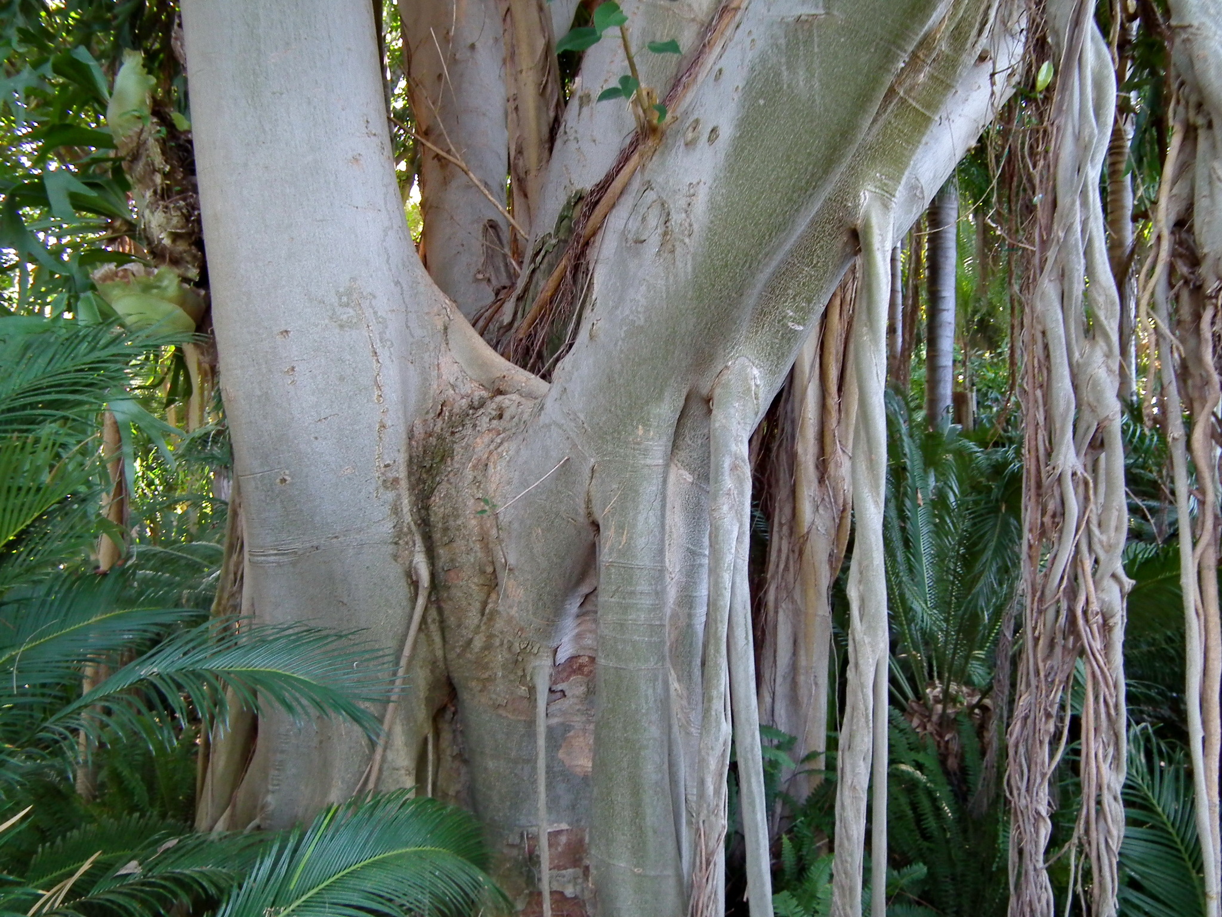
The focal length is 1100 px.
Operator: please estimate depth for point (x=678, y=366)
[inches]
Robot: 105.7
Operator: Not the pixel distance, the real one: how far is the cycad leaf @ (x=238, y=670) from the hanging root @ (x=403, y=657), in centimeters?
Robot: 48.5
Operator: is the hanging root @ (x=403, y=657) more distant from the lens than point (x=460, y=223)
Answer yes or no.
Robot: no
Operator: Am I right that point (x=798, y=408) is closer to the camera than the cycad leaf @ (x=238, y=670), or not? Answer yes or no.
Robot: no
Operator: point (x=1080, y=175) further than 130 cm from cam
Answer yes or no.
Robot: yes
